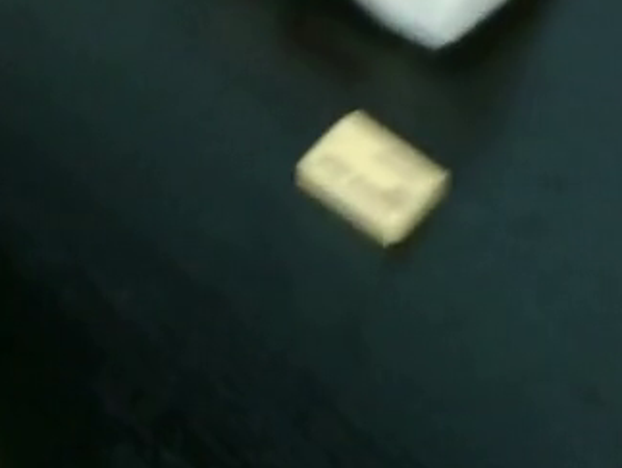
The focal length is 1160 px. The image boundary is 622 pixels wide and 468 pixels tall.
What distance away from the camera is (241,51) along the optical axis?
0.361 metres

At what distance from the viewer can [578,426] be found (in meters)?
0.313

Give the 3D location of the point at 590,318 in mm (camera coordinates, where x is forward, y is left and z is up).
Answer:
(327, -79, -24)

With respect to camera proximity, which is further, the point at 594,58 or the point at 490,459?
the point at 594,58

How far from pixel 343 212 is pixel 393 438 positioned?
0.069 m

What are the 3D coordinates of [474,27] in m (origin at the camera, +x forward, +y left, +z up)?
(0.370, -0.051, 0.064)

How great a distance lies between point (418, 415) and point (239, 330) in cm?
5.5

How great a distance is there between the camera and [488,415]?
1.028 feet

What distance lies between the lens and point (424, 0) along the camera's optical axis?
35.7 cm

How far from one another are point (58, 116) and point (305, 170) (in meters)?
0.073

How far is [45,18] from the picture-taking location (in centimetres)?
36.4

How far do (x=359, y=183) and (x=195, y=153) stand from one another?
0.048 metres

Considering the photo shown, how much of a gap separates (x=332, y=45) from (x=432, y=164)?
0.050 meters

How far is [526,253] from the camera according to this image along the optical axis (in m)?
0.336

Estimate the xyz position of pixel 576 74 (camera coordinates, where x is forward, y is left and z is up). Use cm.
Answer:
(36.4, -8.2, 4.9)

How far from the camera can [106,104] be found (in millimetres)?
351

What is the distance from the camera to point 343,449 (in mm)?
307

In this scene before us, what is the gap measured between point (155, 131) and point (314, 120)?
1.84 inches

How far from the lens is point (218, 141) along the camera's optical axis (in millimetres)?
347
